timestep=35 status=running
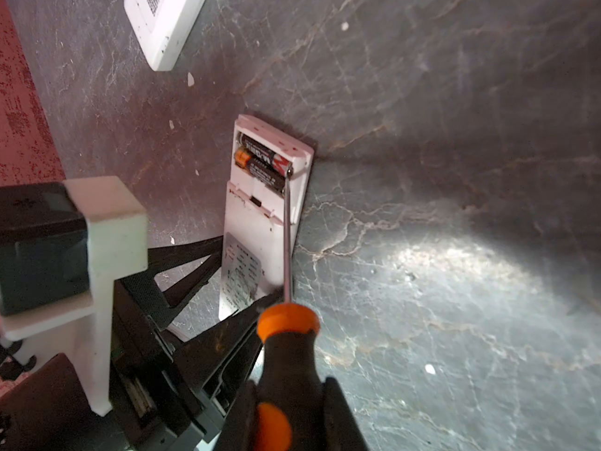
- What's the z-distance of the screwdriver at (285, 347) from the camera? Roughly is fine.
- 4 in.
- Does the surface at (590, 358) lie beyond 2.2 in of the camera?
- Yes.
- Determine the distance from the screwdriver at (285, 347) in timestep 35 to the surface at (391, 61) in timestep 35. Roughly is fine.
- 4 in.
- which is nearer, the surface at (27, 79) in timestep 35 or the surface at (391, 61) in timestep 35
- The surface at (391, 61) in timestep 35.
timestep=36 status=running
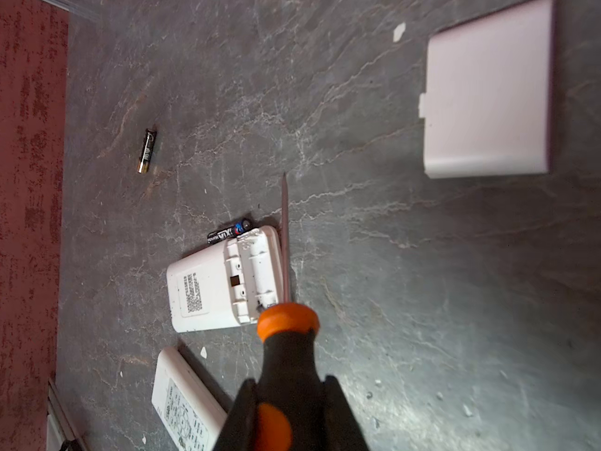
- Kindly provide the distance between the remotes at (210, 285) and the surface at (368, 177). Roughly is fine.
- 5 in.
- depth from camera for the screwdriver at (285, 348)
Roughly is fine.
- 4 in.
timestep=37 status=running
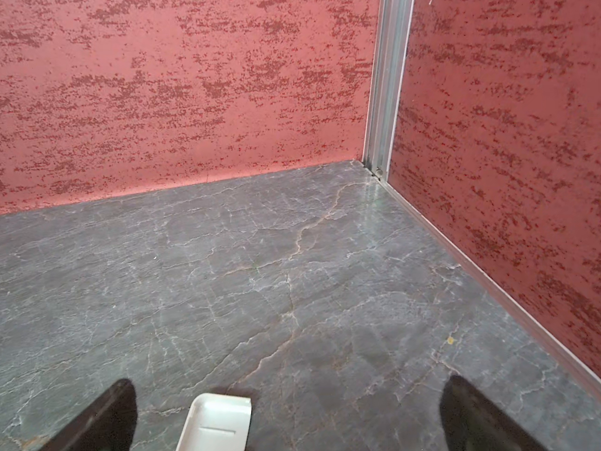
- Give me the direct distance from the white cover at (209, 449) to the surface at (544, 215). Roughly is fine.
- 13 in.
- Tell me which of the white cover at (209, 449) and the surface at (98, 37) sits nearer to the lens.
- The white cover at (209, 449).
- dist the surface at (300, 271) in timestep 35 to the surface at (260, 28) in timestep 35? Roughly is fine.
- 5 in.
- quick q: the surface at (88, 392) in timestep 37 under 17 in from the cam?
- Yes.
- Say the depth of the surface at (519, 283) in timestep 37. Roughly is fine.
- 13 in.
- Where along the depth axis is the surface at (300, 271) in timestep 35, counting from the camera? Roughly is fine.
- 8 in.
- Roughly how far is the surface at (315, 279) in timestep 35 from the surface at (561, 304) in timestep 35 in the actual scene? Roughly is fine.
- 4 in.
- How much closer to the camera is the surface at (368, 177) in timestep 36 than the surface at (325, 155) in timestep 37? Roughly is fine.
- 14 in.
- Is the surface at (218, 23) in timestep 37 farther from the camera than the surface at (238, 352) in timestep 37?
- Yes.
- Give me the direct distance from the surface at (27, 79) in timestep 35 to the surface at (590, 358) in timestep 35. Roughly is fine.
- 32 in.
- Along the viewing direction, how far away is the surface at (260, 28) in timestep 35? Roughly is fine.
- 6 in.
